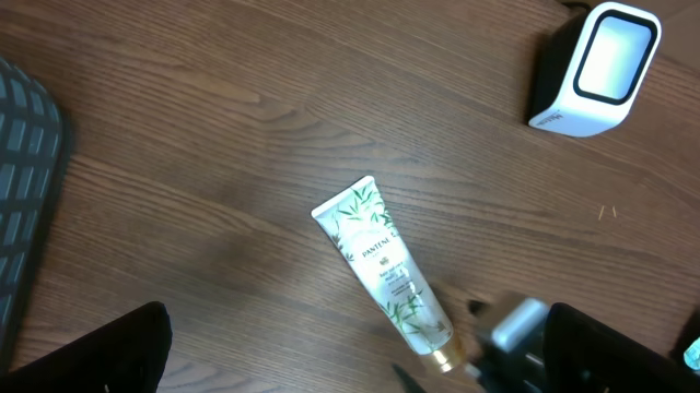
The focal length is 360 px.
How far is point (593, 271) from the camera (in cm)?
44.1
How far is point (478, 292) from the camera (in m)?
0.415
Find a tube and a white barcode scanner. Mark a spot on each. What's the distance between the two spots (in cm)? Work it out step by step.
Tube: pixel (353, 217), depth ≈ 37.0 cm
White barcode scanner: pixel (598, 50), depth ≈ 35.9 cm
Offset across the image ≈ 30.3 cm
Depth offset = 37.0 − 35.9 = 1.1 cm
Straight-line distance = √(offset across the image² + depth offset²) = √(30.3² + 1.1²) = 30.3 cm
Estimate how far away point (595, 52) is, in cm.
35.9
